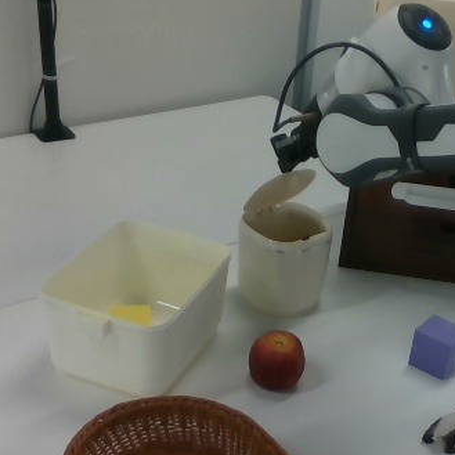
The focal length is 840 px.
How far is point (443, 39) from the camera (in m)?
0.935
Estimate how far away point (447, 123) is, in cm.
81.0
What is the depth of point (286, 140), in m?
1.133
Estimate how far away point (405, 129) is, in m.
0.847
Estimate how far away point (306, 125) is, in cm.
110.5
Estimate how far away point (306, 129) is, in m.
1.108
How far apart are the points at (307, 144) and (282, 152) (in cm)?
3.8
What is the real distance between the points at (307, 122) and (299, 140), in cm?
3.2
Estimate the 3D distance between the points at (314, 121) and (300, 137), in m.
0.040
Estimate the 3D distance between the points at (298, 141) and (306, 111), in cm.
4.3
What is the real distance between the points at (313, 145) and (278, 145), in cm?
4.7
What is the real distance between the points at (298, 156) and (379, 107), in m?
0.288
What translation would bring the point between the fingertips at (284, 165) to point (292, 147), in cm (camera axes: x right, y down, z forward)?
1.2, -1.8, -4.4
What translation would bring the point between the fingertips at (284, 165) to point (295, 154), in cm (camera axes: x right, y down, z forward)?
1.6, -0.8, -4.8
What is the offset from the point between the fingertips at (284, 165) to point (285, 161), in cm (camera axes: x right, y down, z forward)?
0.2, 0.5, -6.3
